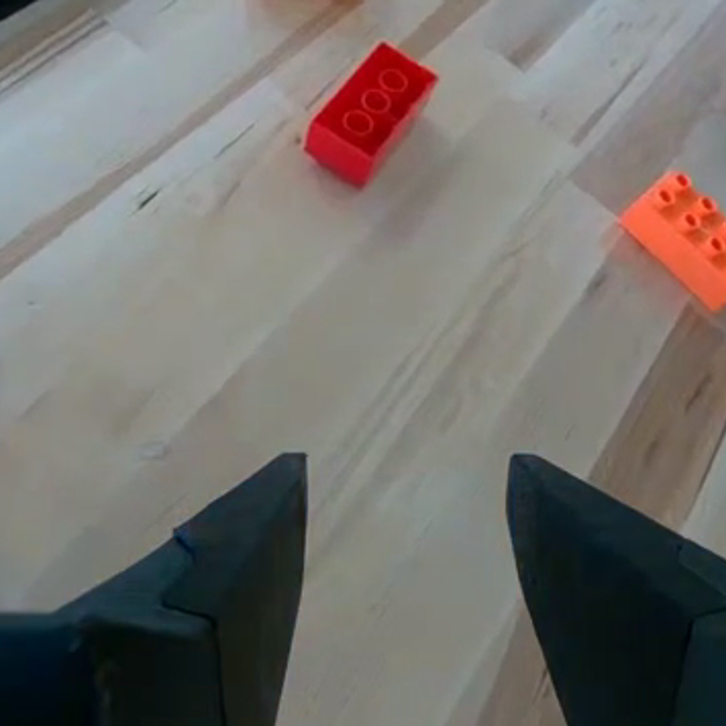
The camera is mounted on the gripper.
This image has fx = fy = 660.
Question: Which of the red block at x=364, y=121 or the small orange rectangular plastic brick at x=700, y=243 would come nearer the other if slid rightward in the camera's view?
Answer: the red block

Question: If the small orange rectangular plastic brick at x=700, y=243 were pushed to the right in the image, would it end up nearer the photo's centre?
Answer: no

